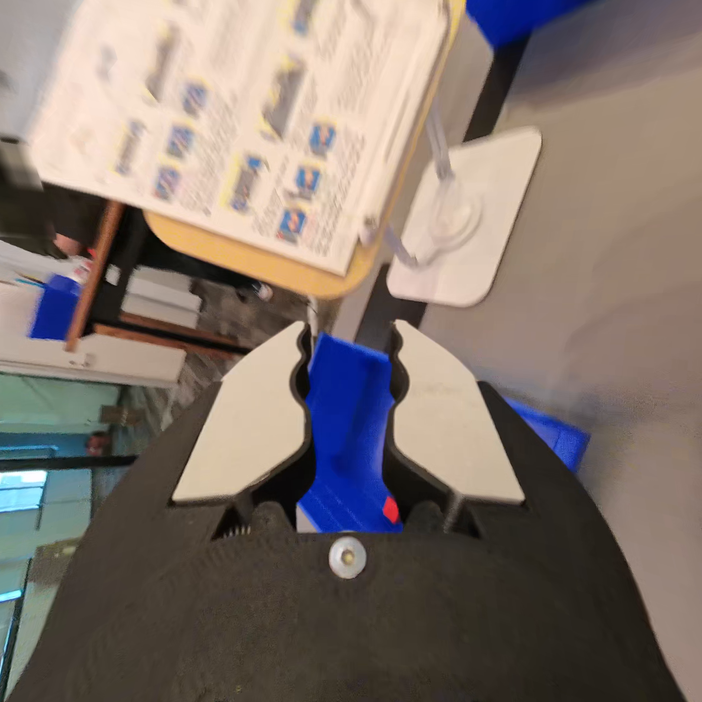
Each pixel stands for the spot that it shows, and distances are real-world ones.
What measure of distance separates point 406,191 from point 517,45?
0.720 feet

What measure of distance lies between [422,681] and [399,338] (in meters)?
0.089

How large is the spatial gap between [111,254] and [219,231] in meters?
1.277

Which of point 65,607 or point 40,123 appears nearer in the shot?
point 65,607

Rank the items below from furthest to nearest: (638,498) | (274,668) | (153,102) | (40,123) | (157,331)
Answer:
(157,331)
(40,123)
(153,102)
(638,498)
(274,668)

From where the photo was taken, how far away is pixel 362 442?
1.472 ft

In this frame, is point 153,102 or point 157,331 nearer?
point 153,102

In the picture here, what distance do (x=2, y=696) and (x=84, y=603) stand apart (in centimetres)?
626.5

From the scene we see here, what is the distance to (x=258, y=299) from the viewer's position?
2550 mm

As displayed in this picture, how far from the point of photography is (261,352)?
0.342 ft

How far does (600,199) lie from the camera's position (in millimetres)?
296

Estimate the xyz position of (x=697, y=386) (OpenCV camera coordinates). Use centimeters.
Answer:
(26.0, 2.6, 22.6)

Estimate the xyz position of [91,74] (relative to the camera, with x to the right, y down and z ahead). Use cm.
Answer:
(-28.6, -30.5, 32.6)

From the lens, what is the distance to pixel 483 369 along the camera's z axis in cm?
34.3

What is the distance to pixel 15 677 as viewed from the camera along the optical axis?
3.436 m

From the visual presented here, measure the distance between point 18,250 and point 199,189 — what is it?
143.76 inches

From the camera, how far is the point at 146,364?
11.470 ft

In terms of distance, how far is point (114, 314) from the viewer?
1215mm

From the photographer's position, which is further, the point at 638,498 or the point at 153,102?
the point at 153,102

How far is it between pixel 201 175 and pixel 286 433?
314mm

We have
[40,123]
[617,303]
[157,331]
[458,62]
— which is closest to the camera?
[617,303]

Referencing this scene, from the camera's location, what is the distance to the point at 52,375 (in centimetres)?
302.0

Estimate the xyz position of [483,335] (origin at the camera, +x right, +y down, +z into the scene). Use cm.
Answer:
(15.5, -1.9, 35.1)
